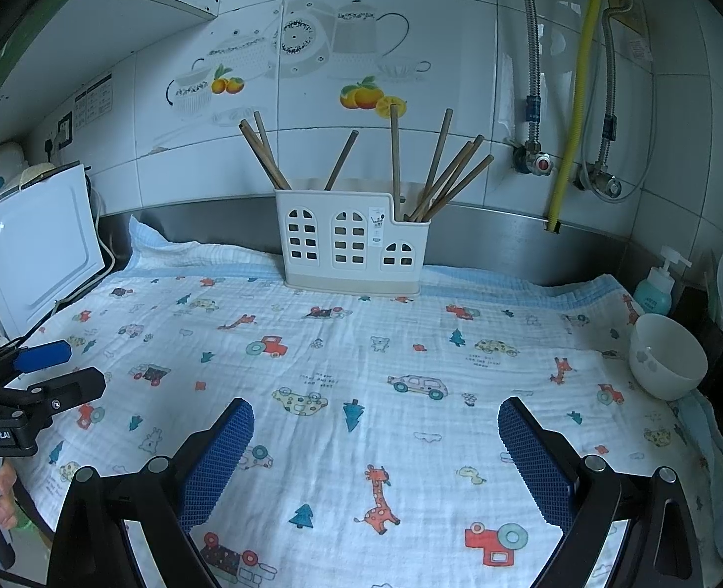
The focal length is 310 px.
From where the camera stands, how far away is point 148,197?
494 mm

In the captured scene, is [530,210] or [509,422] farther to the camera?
[530,210]

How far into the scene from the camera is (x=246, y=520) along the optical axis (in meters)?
0.152

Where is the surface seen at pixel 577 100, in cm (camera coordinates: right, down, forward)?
(31.0, -29.3, 29.4)

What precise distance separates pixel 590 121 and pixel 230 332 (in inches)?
23.52

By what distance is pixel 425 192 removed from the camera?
1.228 ft

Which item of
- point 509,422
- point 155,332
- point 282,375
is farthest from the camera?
point 155,332

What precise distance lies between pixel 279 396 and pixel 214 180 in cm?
41.2

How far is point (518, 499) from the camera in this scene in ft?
0.532

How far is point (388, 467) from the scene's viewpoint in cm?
19.6

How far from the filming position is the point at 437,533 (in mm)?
149

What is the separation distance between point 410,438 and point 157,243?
0.542 metres

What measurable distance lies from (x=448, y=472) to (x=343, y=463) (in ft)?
0.256

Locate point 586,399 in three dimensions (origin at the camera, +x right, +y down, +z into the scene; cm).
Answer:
(23.2, 10.4, 23.8)

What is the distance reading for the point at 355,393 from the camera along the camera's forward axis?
25.9 cm

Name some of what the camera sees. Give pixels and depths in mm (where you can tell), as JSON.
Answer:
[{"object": "chopsticks", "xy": [440, 150]}, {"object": "crinkled muslin cloth", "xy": [375, 375], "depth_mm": 281}, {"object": "glossy white bowl", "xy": [667, 357]}, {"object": "holder", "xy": [353, 241], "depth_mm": 374}]

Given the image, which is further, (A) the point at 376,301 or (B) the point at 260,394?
(A) the point at 376,301

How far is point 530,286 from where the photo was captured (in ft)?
1.468
